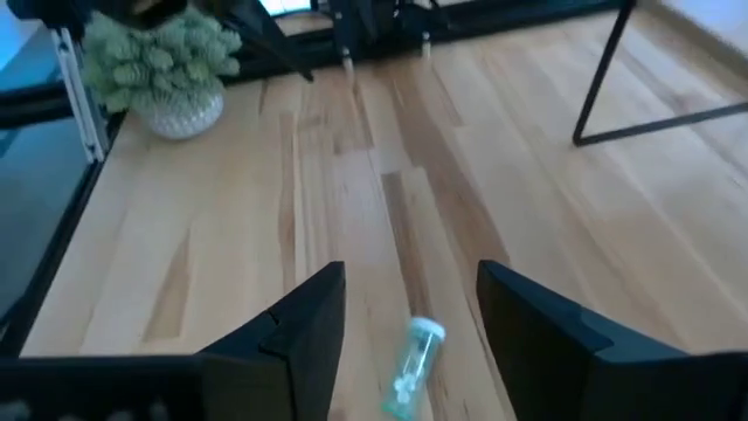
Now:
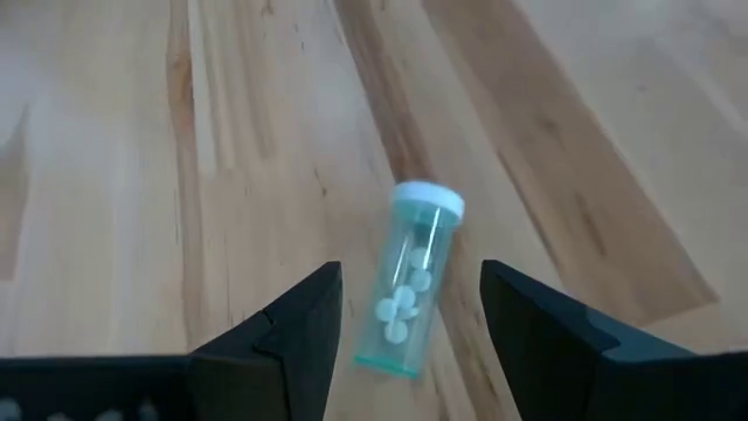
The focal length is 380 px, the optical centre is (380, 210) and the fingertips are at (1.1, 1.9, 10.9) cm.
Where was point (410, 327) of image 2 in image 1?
[411, 395]
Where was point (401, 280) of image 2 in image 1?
[408, 370]
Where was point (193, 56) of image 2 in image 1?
[296, 215]
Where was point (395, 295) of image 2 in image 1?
[404, 378]
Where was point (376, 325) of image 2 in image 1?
[393, 392]
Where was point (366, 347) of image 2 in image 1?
[386, 404]
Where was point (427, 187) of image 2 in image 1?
[427, 321]
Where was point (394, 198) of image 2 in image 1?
[408, 322]
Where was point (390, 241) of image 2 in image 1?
[405, 346]
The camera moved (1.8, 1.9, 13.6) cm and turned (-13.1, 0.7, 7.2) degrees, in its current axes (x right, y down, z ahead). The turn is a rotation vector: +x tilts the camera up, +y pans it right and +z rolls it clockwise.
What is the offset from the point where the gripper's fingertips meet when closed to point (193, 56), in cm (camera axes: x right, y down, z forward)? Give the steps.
In image 1: (296, 215)
Lens distortion: small
Without the rotation = (296, 215) rotated by (13.1, -0.7, -7.2) degrees = (285, 138)
Disparity in x = 285 - 193 = 92 px
Pixels from centre = 285 - 380 = -95 px
Depth = (focal length * move right - pixels from centre * move ahead) / disparity = (380 * 1.8 - (-95) * 13.6) / 92 = (684 - (-1292)) / 92 = 1976 / 92 = 21.5 cm
Right of the camera ≈ -10.8 cm
Down from the camera ≈ -8.8 cm
From the fingertips = (right, down, depth) - fingertips = (-10.8, -8.8, 21.5) - (1.1, 1.9, 10.9) = (-11.9, -10.7, 10.6) cm
Would the fingertips close on that exact spot? no
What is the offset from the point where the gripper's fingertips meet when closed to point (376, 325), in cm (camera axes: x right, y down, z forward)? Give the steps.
In image 1: (393, 392)
Lens distortion: small
Without the rotation = (393, 392) rotated by (13.1, -0.7, -7.2) degrees = (403, 292)
Disparity in y = 292 - 325 = -33 px
Pixels from centre = 292 - 210 = 82 px
Depth = (focal length * move down - pixels from centre * move ahead) / disparity = (380 * 1.9 - 82 * 13.6) / (-33) = (722 - 1115.2) / (-33) = -393.2 / (-33) = 11.9 cm
Right of the camera = (x - centre x) * depth / focal length = (376 - 380) * 11.9 / 380 = -0.1 cm
Down from the camera = (y - centre y) * depth / focal length = (325 - 210) * 11.9 / 380 = 3.6 cm
From the fingertips = (right, down, depth) - fingertips = (-0.1, 3.6, 11.9) - (1.1, 1.9, 10.9) = (-1.2, 1.7, 1.0) cm
Would the fingertips close on that exact spot? no
